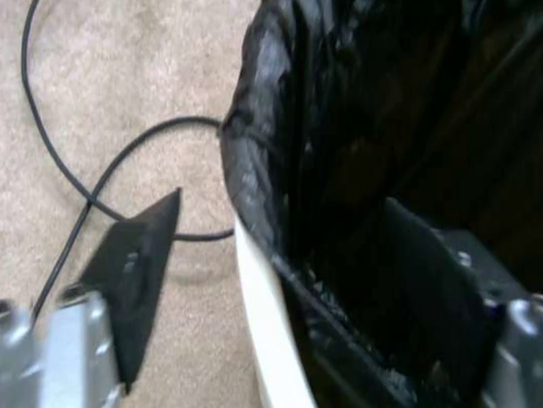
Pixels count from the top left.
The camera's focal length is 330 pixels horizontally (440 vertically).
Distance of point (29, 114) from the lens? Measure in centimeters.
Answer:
~40.0 cm.
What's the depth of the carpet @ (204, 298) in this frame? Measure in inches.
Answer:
~13.8 in.
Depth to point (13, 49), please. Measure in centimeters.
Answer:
~43.5 cm.
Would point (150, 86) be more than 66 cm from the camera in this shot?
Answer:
No.
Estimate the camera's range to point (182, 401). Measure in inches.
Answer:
~12.3 in.
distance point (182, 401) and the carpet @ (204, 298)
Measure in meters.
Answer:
~0.079 m.
